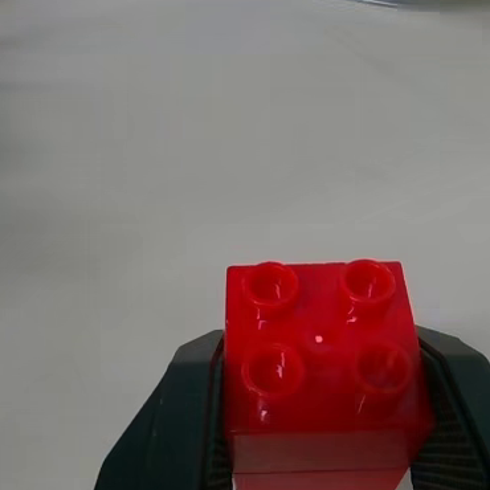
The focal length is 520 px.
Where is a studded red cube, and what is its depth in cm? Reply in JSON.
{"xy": [330, 419], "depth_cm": 7.2}
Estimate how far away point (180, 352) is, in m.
0.079
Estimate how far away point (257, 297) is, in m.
0.079
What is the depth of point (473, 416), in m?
0.064
